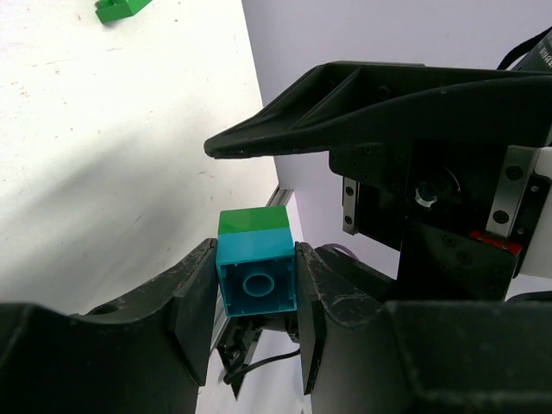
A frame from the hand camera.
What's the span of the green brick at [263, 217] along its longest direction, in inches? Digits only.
1.2

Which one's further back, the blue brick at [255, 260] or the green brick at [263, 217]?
green brick

